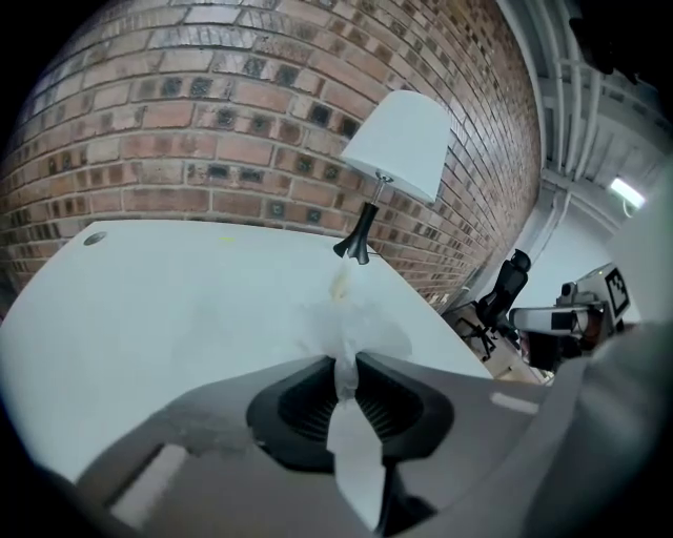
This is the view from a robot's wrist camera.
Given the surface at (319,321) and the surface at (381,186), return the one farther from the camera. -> the surface at (381,186)
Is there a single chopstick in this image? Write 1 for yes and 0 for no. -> 0
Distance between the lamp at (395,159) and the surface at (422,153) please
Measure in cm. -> 5.2 centimetres
